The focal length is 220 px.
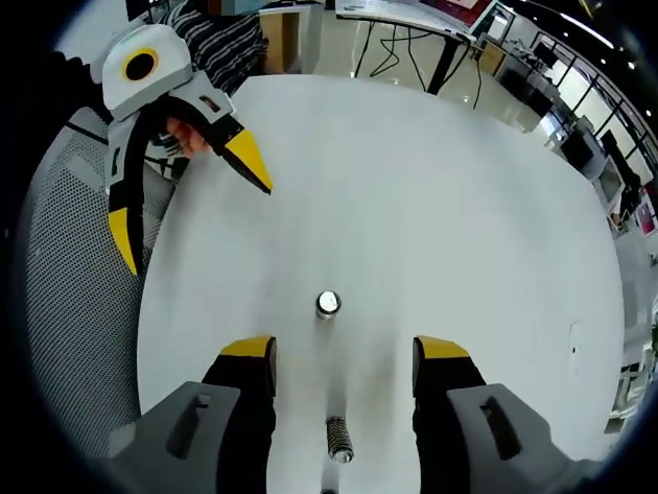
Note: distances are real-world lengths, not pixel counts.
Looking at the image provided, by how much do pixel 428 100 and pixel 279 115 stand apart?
10.71 inches

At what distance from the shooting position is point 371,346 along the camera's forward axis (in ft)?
0.54

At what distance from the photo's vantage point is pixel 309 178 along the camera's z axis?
22.5cm

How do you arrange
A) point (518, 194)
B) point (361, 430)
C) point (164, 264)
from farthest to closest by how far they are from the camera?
point (518, 194)
point (164, 264)
point (361, 430)

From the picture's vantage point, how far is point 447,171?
0.24 meters

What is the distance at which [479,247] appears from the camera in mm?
205

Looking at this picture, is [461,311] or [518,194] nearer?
[461,311]

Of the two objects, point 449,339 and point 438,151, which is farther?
point 438,151

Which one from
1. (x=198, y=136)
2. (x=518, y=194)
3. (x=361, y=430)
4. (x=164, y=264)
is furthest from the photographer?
(x=518, y=194)

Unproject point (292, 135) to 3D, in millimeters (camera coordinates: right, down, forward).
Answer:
(-46, -140, 251)

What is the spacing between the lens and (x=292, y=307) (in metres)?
0.17

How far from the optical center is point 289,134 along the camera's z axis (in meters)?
0.25

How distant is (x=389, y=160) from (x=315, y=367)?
0.23 m

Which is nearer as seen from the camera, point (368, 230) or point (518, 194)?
point (368, 230)

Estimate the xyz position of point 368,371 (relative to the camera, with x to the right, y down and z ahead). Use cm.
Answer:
(3.1, 10.0, 15.6)

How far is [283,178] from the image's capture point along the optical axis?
0.22m

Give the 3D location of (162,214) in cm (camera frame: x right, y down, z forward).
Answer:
(-20.1, -3.8, 20.9)

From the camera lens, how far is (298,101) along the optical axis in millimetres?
283

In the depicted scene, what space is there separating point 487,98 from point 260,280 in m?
3.45

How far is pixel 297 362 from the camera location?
15.7cm

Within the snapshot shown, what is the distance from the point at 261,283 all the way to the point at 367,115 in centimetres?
26.4

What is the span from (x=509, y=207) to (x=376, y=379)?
281mm

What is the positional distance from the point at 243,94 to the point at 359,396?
445mm
